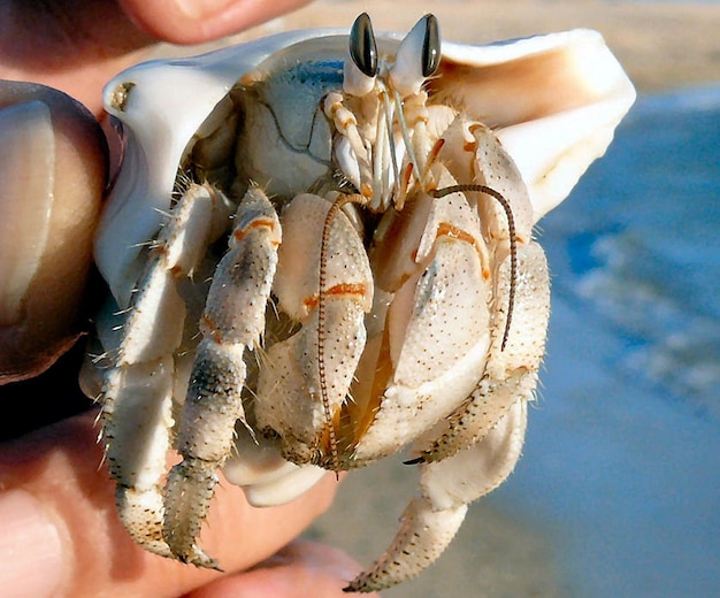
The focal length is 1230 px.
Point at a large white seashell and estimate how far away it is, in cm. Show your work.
Position in the image: (491, 89)
Edge pixels: (128, 148), (629, 84)
Span in the image = √((629 − 128)² + (148 − 84)²) = 505 px
Physical span ≈ 4.5 cm
Distance = focal length × physical span ÷ span in the image = 1230 × 4.5 ÷ 505 = 11.0 cm
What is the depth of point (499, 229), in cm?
9.8
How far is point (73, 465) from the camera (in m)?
0.11
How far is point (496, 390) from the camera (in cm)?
9.6
